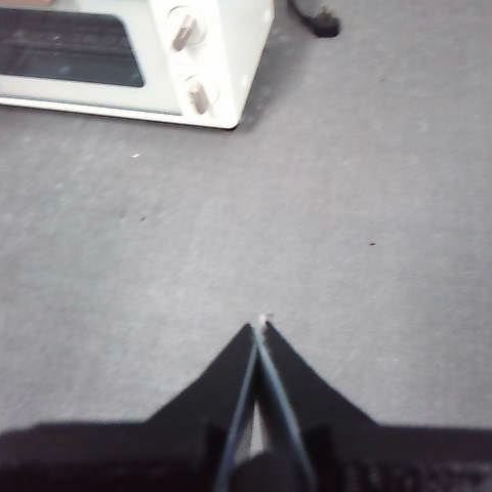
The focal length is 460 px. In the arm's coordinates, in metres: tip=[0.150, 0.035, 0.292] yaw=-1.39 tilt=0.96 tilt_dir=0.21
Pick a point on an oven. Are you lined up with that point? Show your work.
Oven: at (222, 72)
Where the gripper would land if it went straight down: (274, 475)
Gap right in the image ≈ -0.045 m
Gap up in the image ≈ 0.348 m
Image right, in the arm's axes = (cos(yaw), sin(yaw)) = (cos(-1.39), sin(-1.39)) = (0.180, -0.984)
Image up, in the arm's axes = (-sin(yaw), cos(yaw)) = (0.984, 0.180)
Move = gap right * image right + gap up * image up = -0.045 * (0.180, -0.984) + 0.348 * (0.984, 0.180) = (0.334, 0.107) m
New position = tip + move = (0.150, 0.035) + (0.334, 0.107) = (0.484, 0.142) m
Distance to move = sqrt(0.334^2 + 0.107^2) = 0.351 m
Lined up (within 0.02 m)? 0.351 >= 0.02, so no
